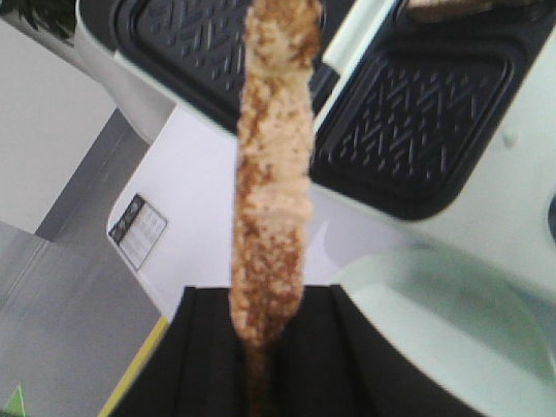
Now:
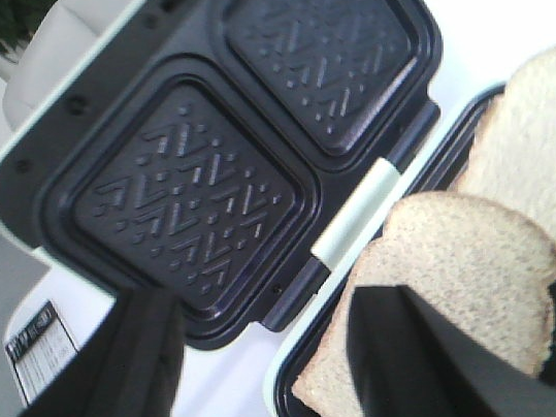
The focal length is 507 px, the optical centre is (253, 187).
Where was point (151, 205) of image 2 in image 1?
[191, 25]
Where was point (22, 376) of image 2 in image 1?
[125, 248]
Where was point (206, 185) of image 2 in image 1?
[230, 8]
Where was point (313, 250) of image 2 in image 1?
[323, 59]
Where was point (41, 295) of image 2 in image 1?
[131, 189]
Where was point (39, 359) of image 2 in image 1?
[136, 233]
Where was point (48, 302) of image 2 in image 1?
[137, 195]
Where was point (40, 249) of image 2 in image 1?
[118, 52]
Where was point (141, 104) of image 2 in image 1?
out of view
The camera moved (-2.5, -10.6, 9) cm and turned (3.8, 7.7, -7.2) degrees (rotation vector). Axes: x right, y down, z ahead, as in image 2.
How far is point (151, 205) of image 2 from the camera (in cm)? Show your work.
Match in image 1: (191, 25)
Lens distortion: small
With the camera's turn undone = (191, 25) rotated by (-3.8, -7.7, 7.2) degrees = (141, 47)
Disparity in y = 47 - 205 = -158 px
Pixels from centre = 47 - 187 = -140 px
Depth = (focal length * move down - pixels from centre * move ahead) / disparity = (507 * (-10.6) - (-140) * 9) / (-158) = (-5374.2 - (-1260)) / (-158) = -4114.2 / (-158) = 26.0 cm
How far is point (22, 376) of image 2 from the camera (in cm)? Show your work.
Match in image 1: (125, 248)
Lens distortion: small
With the camera's turn undone = (125, 248) rotated by (-3.8, -7.7, 7.2) degrees = (39, 264)
Disparity in y = 264 - 376 = -112 px
Pixels from centre = 264 - 187 = 77 px
Depth = (focal length * move down - pixels from centre * move ahead) / disparity = (507 * (-10.6) - 77 * 9) / (-112) = (-5374.2 - 693) / (-112) = -6067.2 / (-112) = 54.2 cm
